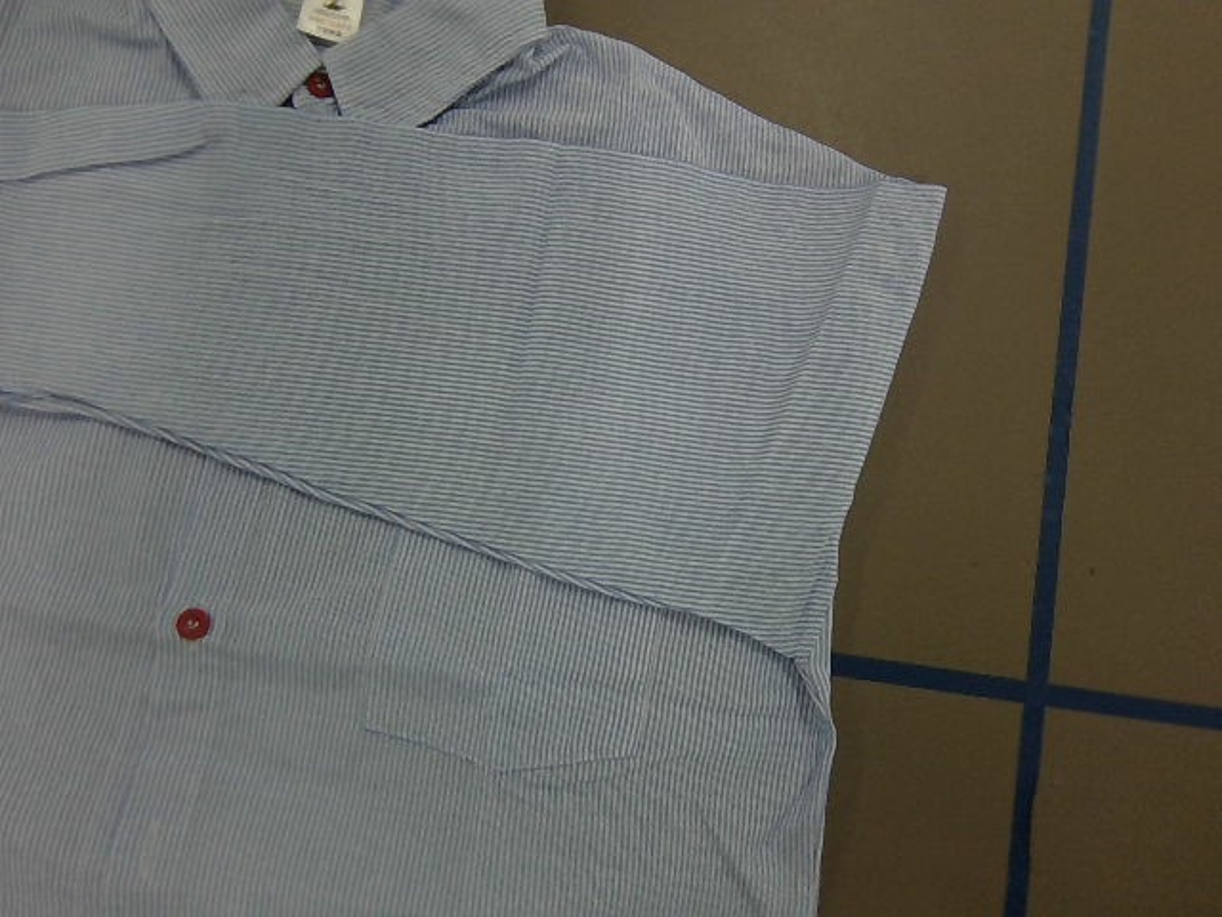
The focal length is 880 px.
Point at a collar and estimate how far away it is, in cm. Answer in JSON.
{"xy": [413, 58], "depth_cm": 39.4}
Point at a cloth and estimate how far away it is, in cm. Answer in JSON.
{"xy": [468, 373], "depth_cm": 38.1}
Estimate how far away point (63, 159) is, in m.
0.377
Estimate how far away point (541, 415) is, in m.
0.379
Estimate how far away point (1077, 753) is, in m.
0.385
